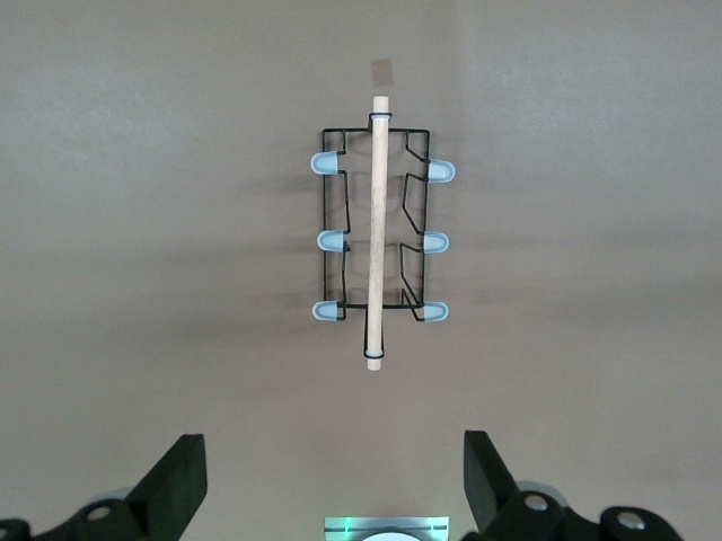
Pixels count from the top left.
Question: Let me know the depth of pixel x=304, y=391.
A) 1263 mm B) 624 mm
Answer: B

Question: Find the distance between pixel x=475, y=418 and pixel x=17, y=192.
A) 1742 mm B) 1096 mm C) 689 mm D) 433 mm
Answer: C

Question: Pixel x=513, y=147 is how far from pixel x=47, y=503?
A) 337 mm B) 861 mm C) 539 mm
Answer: B

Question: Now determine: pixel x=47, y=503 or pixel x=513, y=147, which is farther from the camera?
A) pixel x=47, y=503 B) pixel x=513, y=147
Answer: A

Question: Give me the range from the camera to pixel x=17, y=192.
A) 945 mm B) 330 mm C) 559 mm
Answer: C

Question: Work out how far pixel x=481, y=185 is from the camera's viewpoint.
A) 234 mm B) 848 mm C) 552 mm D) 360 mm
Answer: C

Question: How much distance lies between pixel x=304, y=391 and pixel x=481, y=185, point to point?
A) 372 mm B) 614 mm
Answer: A

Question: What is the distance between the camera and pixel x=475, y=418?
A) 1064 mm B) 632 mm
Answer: B

